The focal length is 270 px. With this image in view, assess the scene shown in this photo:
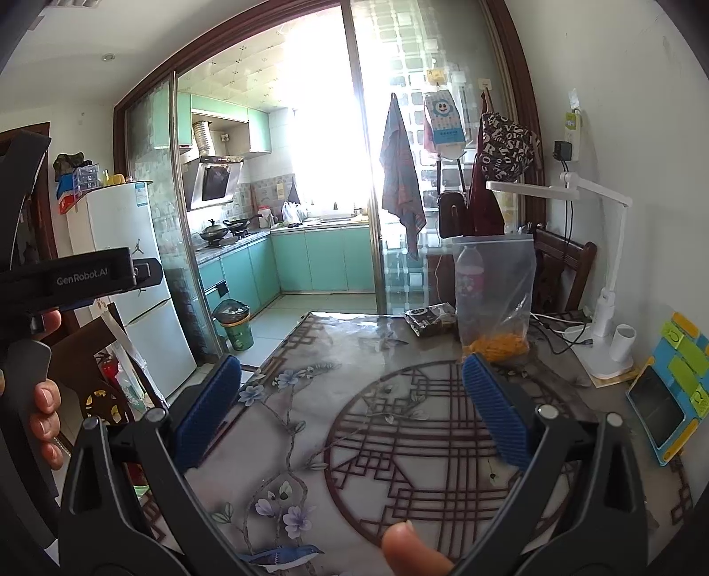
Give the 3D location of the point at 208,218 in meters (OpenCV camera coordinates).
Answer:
(-1.548, -0.638, 2.583)

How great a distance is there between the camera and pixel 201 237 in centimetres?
237.2

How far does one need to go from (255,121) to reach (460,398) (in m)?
3.434

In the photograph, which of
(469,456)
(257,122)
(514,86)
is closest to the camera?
(469,456)

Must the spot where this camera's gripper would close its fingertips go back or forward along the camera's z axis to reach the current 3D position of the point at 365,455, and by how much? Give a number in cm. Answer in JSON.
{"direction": "forward", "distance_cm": 22.6}

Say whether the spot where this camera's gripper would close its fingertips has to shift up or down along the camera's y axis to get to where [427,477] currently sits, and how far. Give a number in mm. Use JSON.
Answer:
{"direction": "down", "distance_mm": 246}

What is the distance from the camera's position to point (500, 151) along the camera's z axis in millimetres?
795

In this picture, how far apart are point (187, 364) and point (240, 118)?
8.435 feet

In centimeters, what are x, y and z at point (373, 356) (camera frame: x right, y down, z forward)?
(4.8, 18.1, 61.3)

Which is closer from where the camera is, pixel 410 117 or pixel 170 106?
pixel 410 117

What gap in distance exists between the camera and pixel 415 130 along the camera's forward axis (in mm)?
1027

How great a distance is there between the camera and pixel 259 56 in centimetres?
150.3

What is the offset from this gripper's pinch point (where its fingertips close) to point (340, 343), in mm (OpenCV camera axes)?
(-32, 130, 552)

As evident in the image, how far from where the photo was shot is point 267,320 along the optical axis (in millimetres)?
2567

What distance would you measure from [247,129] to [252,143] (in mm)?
186

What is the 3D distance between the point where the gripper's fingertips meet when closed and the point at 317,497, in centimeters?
31.5

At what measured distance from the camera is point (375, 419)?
427 millimetres

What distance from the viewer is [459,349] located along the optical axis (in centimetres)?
58.5

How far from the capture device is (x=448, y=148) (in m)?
0.915

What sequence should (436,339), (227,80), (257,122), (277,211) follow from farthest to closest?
(277,211) > (257,122) > (227,80) > (436,339)

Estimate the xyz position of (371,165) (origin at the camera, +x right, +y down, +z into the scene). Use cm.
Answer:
(7.9, -49.7, 113.2)

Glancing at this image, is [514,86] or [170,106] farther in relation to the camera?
[170,106]

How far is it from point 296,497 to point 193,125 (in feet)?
9.917

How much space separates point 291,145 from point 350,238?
149.5 centimetres

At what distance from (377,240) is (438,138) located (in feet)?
1.750

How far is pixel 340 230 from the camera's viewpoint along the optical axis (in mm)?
2733

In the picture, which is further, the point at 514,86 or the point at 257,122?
the point at 257,122
